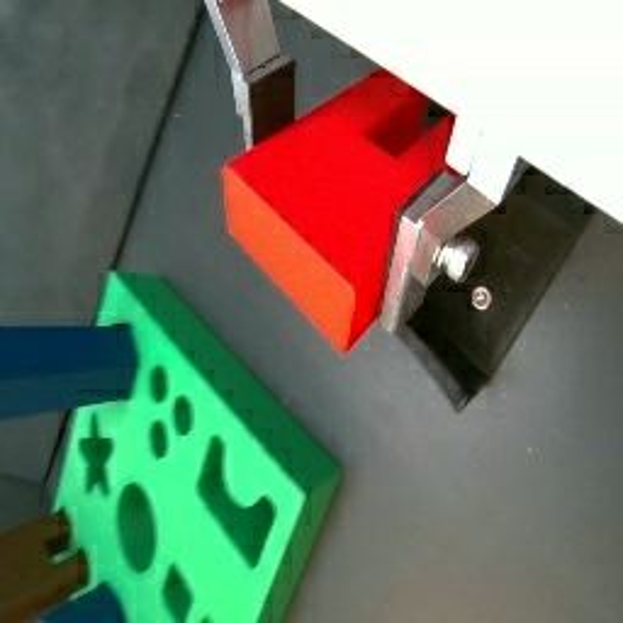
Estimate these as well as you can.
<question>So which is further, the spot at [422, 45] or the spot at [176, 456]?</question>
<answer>the spot at [176, 456]</answer>
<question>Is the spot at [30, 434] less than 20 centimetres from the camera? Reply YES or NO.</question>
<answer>NO</answer>
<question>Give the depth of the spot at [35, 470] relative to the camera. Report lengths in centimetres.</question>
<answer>47.3 centimetres</answer>
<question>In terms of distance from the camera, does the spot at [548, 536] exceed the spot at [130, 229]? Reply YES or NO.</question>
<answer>NO</answer>
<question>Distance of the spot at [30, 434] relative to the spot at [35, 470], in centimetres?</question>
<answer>4.3 centimetres</answer>
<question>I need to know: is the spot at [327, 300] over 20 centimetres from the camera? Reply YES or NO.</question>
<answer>NO</answer>
